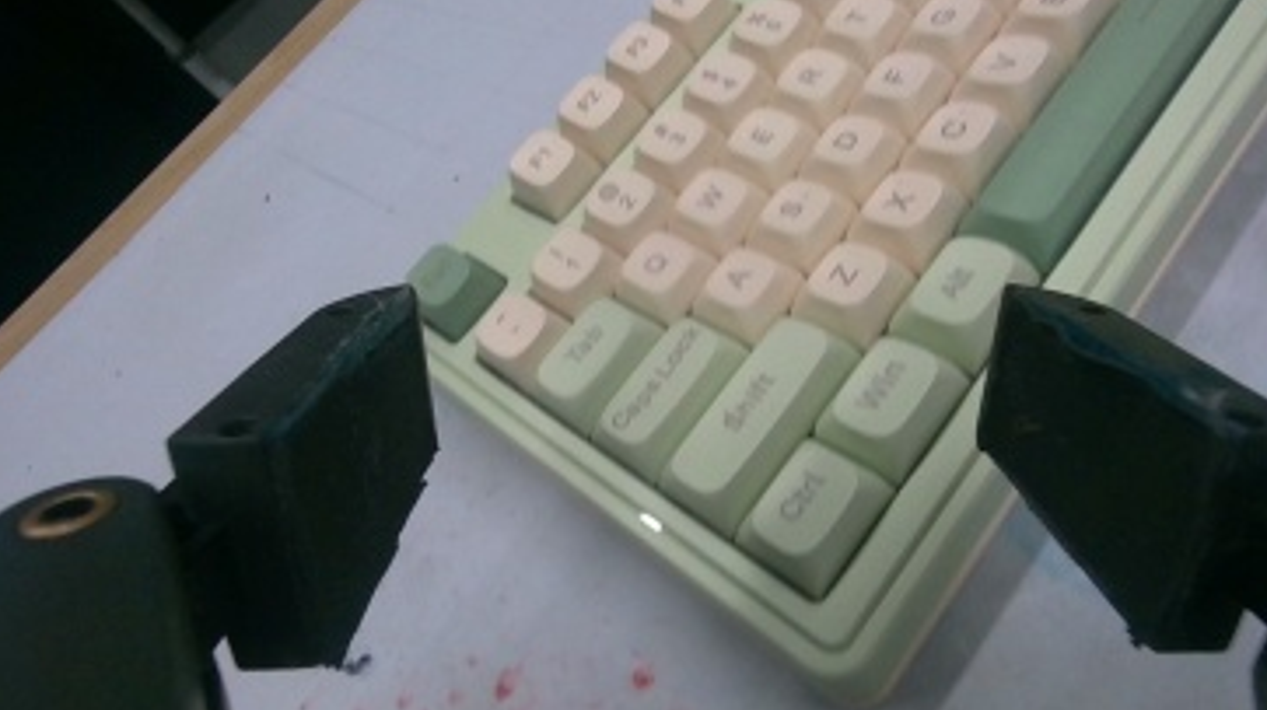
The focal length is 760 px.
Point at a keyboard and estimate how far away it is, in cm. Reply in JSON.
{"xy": [862, 141], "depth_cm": 15.5}
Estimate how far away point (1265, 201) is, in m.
0.146
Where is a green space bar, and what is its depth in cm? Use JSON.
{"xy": [1062, 166], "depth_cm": 13.6}
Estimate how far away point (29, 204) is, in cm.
135.3
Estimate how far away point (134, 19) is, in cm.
129.2
